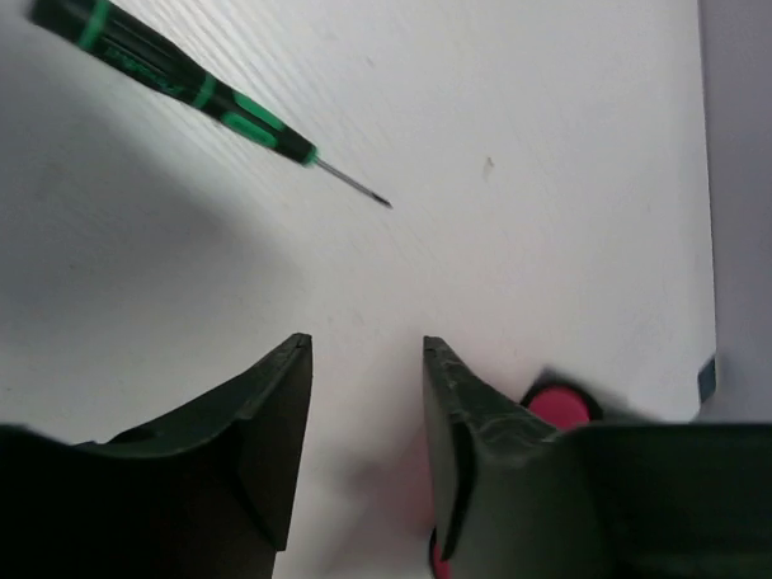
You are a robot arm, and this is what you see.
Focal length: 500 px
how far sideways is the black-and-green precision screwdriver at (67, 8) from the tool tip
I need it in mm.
About 85 millimetres to the left.
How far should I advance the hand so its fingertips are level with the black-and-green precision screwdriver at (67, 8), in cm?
About 6.9 centimetres along the axis.
